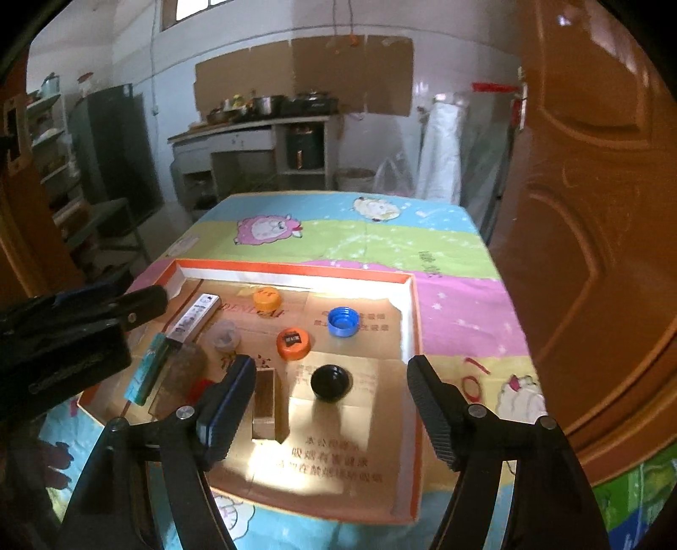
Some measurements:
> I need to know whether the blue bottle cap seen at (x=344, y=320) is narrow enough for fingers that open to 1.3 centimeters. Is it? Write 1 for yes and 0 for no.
0
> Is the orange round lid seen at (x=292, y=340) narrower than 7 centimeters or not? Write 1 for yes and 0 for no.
1
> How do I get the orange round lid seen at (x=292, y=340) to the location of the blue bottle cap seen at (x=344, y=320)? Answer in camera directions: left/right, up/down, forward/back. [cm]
right: 4.5 centimeters, up: 1.5 centimeters, forward: 2.9 centimeters
